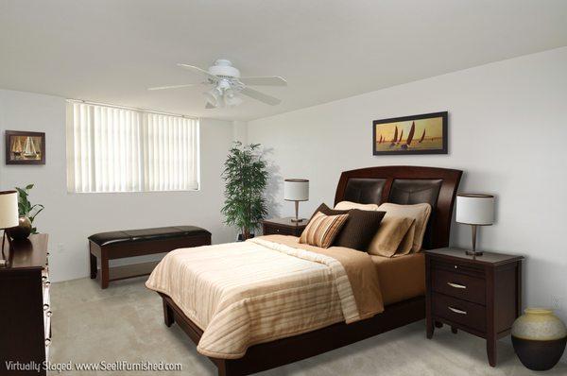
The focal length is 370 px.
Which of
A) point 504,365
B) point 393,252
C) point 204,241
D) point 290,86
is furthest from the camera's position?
point 204,241

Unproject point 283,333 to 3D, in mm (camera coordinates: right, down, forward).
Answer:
(3, 981, 2504)

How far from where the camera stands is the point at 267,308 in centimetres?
246

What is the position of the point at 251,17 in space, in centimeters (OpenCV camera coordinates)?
(-20, -107, 235)

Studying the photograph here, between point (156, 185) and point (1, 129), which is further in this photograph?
point (156, 185)

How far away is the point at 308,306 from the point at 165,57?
2.30 meters

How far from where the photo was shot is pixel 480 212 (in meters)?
2.97

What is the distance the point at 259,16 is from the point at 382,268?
215 cm

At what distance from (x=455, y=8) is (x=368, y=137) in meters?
2.32

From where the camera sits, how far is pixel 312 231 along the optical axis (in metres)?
3.65

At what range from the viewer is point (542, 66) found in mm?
2975

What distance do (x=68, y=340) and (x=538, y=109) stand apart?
14.2ft

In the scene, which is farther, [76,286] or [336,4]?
[76,286]

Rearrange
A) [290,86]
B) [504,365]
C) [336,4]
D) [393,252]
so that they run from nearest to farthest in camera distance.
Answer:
[336,4] → [504,365] → [393,252] → [290,86]

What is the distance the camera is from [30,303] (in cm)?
200

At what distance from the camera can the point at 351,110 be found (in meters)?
4.71

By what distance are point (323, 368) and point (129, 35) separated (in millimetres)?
2761

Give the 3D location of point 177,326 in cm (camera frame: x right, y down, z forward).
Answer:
(-99, 128, 346)

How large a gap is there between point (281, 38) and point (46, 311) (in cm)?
251

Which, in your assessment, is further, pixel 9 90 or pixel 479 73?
pixel 9 90

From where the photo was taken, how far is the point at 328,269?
2820 millimetres

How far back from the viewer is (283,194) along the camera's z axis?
6.06 meters

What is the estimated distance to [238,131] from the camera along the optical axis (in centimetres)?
679
